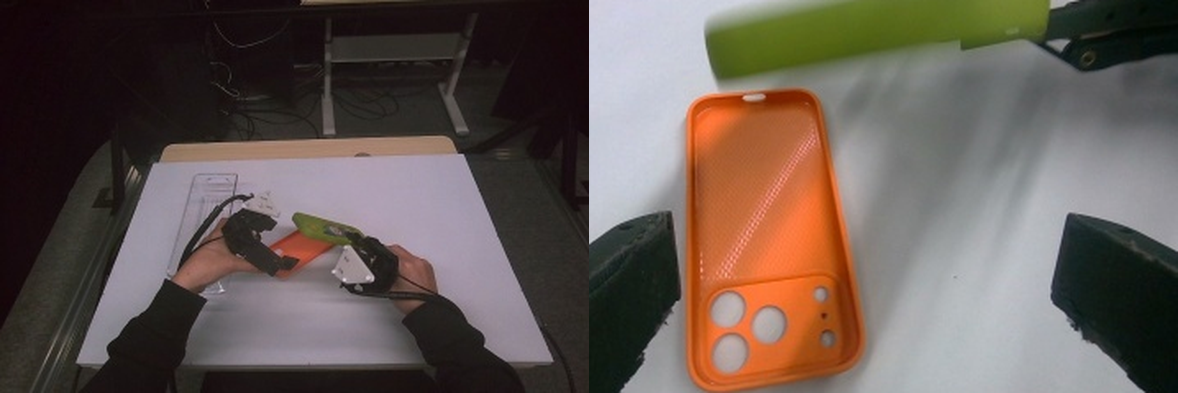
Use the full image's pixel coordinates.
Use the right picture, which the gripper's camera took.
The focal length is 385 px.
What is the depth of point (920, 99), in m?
0.243
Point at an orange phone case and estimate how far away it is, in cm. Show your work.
Pixel: (766, 245)
Edge pixels: (758, 93), (777, 383)
Size in pixels = √((777 − 758)² + (383 − 93)²) = 291 px
Physical size ≈ 15.5 cm
Depth = focal length × physical size ÷ size in pixels = 385 × 15.5 ÷ 291 = 20.5 cm
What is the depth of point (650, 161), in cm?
21.0
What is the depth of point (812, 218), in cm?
20.1
